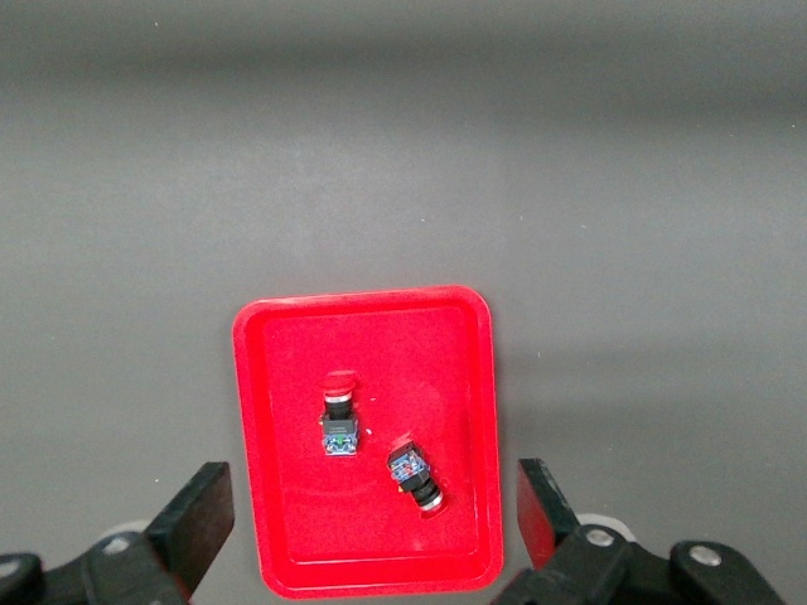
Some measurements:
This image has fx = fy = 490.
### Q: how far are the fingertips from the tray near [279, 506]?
It measures 0.438 metres.

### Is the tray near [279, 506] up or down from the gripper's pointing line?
It's down.

